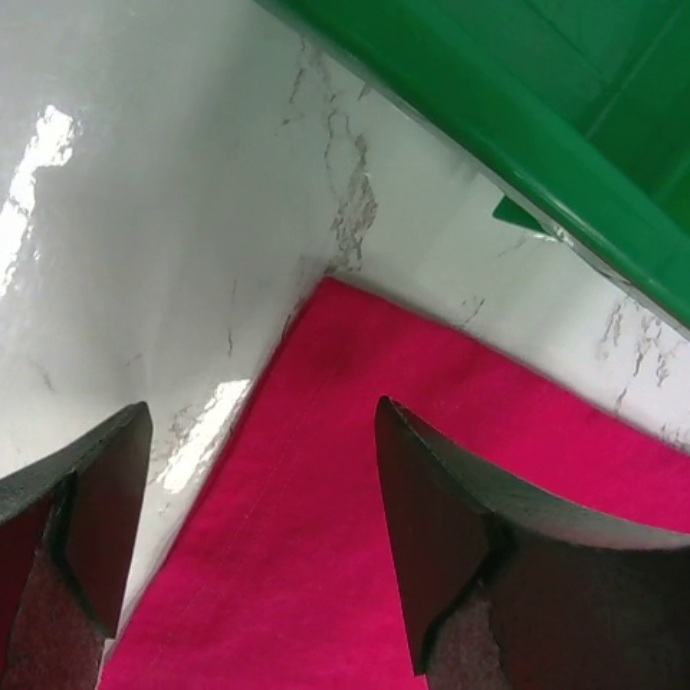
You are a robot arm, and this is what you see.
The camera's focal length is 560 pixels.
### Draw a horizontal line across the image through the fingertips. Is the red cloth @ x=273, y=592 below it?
yes

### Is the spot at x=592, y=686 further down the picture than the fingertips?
yes

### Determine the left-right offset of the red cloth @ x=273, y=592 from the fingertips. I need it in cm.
0.4cm to the right

